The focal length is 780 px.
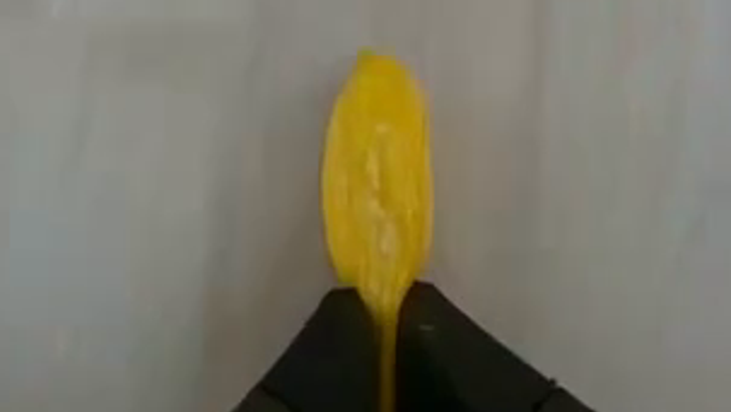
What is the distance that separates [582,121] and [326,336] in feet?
0.190

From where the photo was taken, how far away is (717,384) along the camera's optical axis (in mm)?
121

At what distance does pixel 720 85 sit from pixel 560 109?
27 millimetres

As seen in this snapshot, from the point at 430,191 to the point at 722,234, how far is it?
0.046 meters

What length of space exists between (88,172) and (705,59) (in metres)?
0.096

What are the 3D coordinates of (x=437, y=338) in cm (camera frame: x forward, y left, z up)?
(8.7, -0.8, -1.5)

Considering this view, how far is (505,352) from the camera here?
0.279 feet

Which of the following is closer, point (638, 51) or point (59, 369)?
point (59, 369)

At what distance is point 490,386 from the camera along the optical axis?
0.076 meters

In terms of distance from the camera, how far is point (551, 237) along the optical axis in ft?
0.391

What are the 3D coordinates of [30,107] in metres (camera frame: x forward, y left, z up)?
(0.108, 0.048, 0.014)

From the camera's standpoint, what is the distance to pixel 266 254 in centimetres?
11.1

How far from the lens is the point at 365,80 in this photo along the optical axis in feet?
0.359

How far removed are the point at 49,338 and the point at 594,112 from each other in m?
0.087

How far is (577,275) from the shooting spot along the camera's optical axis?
0.119 m

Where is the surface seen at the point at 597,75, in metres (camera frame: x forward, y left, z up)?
(0.124, -0.035, 0.020)

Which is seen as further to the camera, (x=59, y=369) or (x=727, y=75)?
(x=727, y=75)

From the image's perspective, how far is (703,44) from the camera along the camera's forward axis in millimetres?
128

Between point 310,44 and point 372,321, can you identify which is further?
point 310,44

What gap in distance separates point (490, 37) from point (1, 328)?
0.083m

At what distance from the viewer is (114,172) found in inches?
4.28
